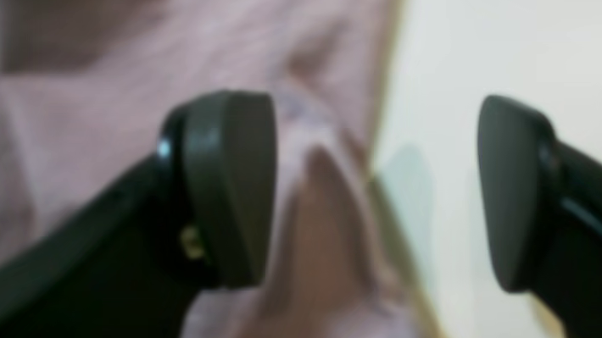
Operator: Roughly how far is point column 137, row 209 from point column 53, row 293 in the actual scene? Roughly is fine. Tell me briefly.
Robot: roughly 2 cm
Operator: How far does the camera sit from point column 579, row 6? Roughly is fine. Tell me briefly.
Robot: I'd say 13 cm.
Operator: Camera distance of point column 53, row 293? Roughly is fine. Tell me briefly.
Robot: Its depth is about 6 cm.
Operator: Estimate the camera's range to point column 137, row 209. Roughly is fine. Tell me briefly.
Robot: Somewhere near 8 cm.
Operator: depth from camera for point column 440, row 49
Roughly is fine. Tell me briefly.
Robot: Close to 13 cm.
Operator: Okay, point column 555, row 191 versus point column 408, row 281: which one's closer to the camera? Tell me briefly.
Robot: The nearer one is point column 555, row 191.
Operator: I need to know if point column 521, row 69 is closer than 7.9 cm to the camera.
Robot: No.
